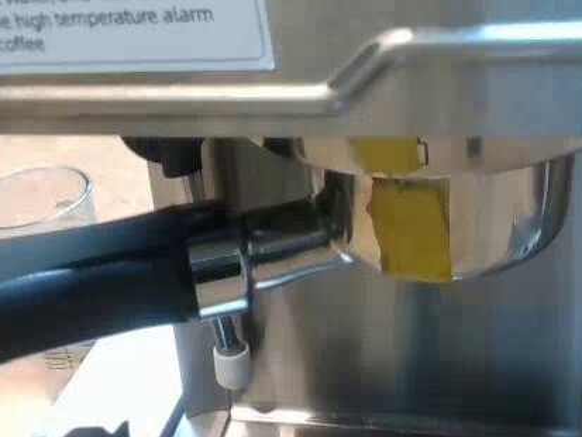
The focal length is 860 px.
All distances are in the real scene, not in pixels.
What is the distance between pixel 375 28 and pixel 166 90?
3.3 centimetres

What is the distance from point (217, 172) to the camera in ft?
0.894

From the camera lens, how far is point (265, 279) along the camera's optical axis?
0.638ft

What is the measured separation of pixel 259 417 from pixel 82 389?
0.082 metres

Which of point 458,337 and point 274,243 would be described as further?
point 458,337

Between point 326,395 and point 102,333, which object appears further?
point 326,395

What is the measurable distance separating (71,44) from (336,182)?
71 millimetres

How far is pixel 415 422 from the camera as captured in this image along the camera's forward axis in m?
0.306

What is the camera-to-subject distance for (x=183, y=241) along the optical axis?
18.4 cm

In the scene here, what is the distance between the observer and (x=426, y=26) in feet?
0.385

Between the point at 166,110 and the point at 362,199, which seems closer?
the point at 166,110

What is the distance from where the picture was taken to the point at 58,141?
0.691 metres

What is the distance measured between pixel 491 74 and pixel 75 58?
0.200 feet

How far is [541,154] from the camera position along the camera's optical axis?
0.146 meters

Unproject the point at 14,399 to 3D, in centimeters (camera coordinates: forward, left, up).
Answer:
(43.3, 13.7, -9.0)

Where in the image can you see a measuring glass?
[24,203]

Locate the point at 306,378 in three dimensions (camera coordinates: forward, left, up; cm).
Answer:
(30.9, -0.6, -5.8)

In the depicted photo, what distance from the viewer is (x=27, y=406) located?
428 mm
